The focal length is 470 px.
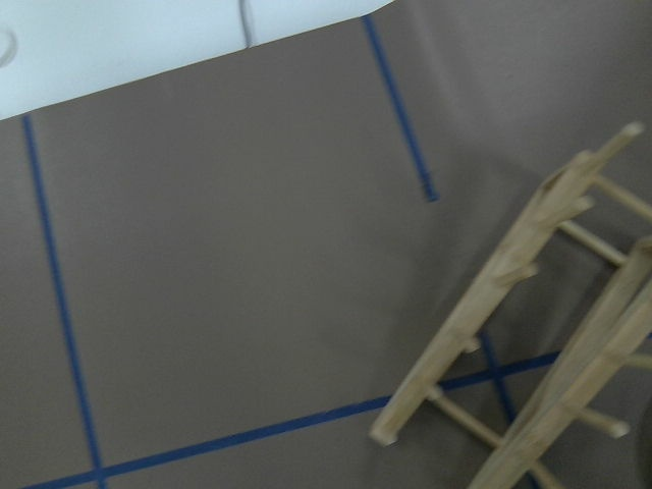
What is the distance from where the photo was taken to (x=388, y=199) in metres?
0.463

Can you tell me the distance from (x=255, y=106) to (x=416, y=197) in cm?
18.7

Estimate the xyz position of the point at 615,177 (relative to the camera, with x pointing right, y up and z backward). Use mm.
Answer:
(274, 66, -447)

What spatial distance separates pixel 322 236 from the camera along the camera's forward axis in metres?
0.464

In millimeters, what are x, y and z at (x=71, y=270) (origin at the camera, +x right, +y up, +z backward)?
(-258, -23, -480)

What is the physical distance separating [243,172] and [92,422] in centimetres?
28.7

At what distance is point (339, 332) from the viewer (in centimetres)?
45.4

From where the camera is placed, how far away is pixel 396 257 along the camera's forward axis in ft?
1.498

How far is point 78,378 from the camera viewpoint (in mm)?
468

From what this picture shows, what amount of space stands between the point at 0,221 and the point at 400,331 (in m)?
0.426

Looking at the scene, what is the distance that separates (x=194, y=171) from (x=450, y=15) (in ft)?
0.997

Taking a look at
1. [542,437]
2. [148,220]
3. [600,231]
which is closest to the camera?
[542,437]

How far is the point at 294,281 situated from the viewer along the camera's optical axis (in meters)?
0.462

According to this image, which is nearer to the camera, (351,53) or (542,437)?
(542,437)

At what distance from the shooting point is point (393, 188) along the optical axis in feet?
1.522

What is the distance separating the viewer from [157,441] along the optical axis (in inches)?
17.94

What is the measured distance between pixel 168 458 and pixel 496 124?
1.484 feet

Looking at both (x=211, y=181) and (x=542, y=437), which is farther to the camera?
(x=211, y=181)

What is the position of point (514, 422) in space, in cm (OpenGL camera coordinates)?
(16.9, -15.7, -42.4)

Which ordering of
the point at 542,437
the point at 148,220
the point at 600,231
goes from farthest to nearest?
1. the point at 148,220
2. the point at 600,231
3. the point at 542,437

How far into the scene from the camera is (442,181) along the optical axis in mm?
461

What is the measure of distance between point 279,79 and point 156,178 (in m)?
0.161
